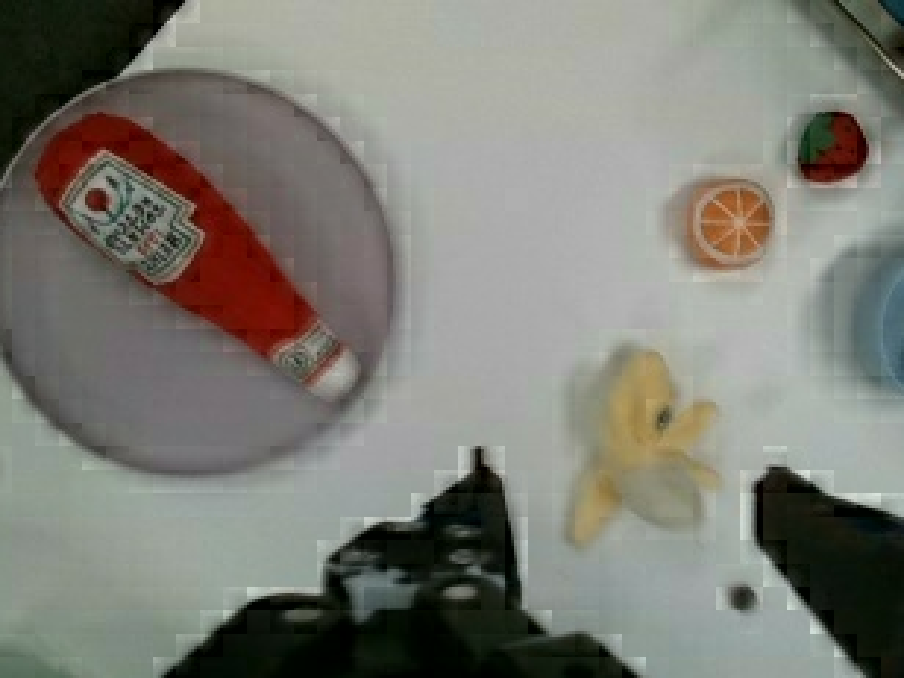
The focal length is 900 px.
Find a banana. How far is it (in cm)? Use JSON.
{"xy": [638, 444], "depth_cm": 54.5}
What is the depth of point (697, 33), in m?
0.555
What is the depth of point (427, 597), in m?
0.107
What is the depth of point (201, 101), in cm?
53.5
